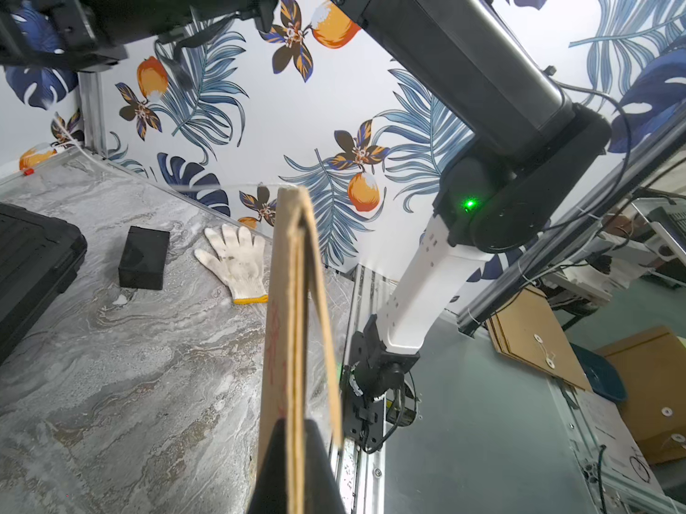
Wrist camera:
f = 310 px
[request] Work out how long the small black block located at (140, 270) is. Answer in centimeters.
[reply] 11.0
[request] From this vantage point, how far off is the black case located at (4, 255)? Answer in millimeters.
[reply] 418
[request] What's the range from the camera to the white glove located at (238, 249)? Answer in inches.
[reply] 26.9
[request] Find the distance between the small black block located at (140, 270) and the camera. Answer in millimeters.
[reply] 523
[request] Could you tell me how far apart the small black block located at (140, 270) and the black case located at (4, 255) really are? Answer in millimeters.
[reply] 168
